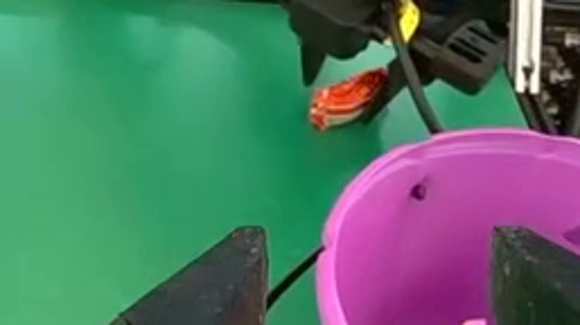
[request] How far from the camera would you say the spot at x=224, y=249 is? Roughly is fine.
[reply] Maybe 4 in.
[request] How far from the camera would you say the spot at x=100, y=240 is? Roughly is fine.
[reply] Maybe 17 in.
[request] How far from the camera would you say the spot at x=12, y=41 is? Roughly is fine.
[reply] Maybe 22 in.
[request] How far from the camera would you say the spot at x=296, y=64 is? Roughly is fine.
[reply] Maybe 23 in.
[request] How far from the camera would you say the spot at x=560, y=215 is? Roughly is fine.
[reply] Maybe 14 in.
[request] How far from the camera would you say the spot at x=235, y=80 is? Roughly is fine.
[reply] Maybe 22 in.
